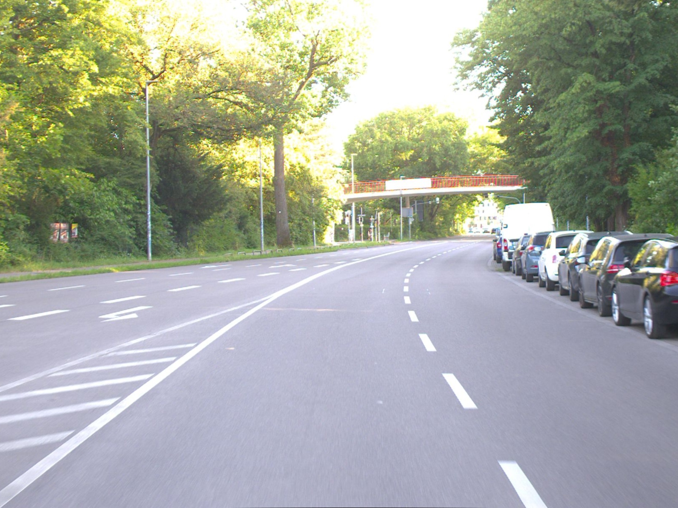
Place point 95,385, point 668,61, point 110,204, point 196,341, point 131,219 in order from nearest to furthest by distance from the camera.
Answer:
point 95,385 → point 196,341 → point 668,61 → point 110,204 → point 131,219

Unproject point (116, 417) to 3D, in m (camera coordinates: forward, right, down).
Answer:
(12.34, -1.89, 1.38)

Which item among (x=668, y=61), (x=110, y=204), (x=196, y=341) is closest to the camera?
(x=196, y=341)

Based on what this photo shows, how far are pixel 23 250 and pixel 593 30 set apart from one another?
79.6 ft

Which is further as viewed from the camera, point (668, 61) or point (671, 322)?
point (668, 61)

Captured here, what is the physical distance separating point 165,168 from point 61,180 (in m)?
17.3

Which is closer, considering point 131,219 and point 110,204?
point 110,204

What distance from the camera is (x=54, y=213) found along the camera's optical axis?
5790 centimetres

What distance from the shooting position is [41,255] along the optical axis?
54.9 m

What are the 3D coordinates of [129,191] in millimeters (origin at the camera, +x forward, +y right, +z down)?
(69856, -10078, -3010)

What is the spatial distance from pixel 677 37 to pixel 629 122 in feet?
14.2

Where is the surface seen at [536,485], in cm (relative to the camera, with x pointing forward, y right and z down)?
(906, 123, 144)

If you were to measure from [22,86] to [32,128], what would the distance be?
3535mm

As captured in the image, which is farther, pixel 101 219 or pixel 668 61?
pixel 101 219

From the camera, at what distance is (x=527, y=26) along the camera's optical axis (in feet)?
195

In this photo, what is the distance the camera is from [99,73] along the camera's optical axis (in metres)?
56.1

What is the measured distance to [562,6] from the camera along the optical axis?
185 feet

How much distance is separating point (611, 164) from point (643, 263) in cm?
3596

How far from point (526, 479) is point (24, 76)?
50.2m

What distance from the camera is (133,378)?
1547 centimetres

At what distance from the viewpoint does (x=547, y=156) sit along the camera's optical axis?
71439mm

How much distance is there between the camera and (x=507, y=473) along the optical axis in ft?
30.9

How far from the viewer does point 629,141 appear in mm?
58886
